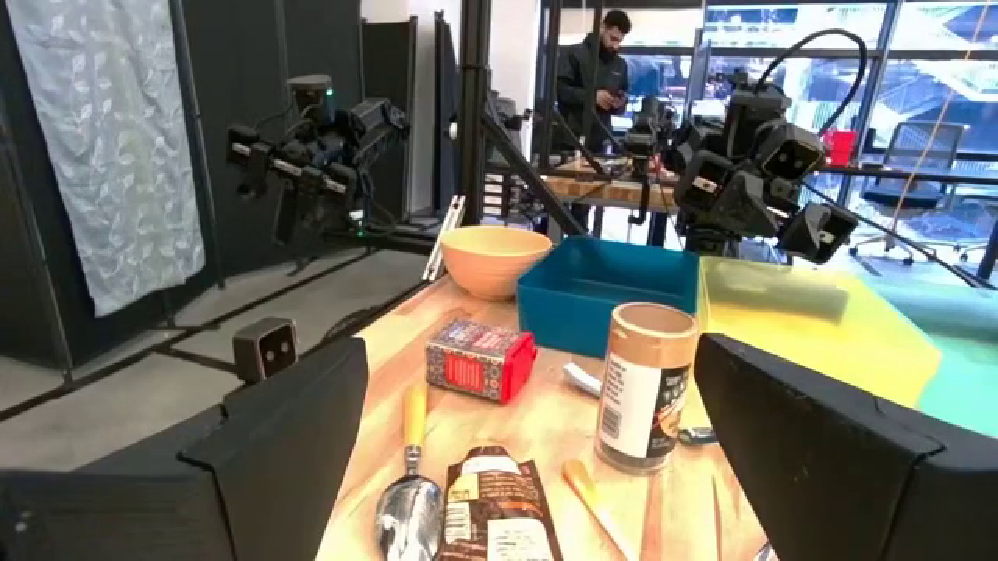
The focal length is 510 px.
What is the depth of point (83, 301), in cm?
197.0
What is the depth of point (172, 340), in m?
2.312
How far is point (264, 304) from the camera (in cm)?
280.2
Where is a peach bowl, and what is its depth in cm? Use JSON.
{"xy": [490, 267], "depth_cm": 62.5}
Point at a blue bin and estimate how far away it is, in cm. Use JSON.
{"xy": [598, 275], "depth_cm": 75.6}
